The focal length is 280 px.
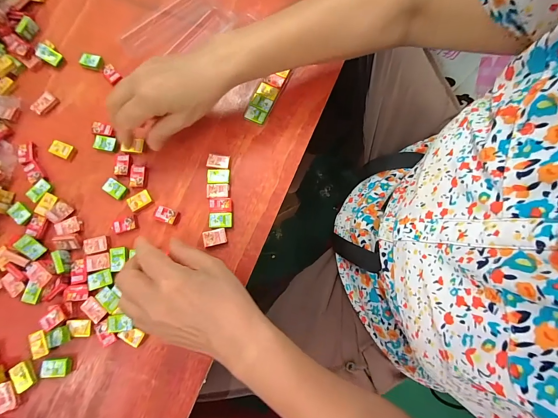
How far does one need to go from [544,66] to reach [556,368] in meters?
0.191

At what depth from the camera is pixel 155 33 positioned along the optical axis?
1.171ft

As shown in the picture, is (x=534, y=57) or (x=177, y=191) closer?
(x=534, y=57)

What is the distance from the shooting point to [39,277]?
0.942 ft

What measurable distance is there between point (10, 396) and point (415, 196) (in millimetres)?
442

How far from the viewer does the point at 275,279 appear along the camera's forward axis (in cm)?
94.7

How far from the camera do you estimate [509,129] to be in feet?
0.661

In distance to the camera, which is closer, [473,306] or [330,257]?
[473,306]

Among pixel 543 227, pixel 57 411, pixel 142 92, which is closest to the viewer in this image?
pixel 543 227

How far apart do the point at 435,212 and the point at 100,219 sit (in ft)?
1.136

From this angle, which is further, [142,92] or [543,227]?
[142,92]

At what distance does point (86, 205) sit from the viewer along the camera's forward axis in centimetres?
31.6

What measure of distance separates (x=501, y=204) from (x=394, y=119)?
1.003ft

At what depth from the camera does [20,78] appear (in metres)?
0.338

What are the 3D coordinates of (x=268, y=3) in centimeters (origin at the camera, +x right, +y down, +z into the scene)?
(-1.4, -27.7, 36.6)

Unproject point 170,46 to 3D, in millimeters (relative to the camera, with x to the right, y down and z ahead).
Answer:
(-143, -212, 354)

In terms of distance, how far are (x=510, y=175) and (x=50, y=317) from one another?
0.421m

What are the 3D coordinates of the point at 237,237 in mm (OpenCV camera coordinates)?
(-48, 32, 314)

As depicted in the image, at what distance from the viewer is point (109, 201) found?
1.038ft

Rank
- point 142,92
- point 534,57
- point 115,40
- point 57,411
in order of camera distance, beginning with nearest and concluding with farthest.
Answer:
point 534,57 < point 142,92 < point 57,411 < point 115,40

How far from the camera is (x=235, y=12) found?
36.3 centimetres

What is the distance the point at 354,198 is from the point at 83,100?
0.384m

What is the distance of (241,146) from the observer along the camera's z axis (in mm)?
335
